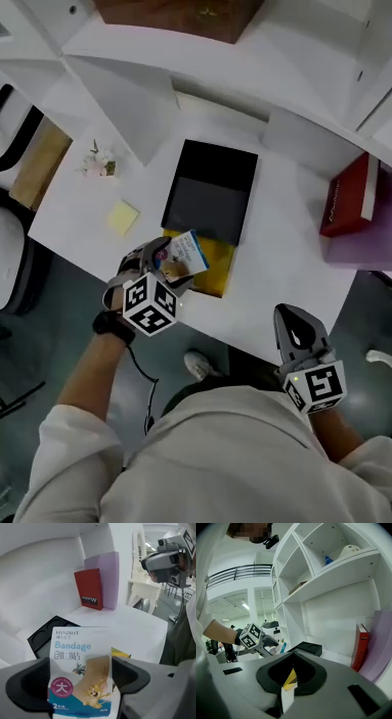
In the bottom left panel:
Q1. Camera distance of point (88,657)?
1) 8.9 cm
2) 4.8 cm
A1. 1)

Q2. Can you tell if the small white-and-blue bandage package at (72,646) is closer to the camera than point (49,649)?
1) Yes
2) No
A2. 1)

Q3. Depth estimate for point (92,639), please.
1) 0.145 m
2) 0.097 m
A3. 2)

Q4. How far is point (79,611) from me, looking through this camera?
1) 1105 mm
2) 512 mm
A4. 2)

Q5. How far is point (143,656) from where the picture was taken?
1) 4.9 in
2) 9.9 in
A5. 2)

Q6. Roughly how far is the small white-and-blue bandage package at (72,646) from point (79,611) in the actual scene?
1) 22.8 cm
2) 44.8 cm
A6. 2)

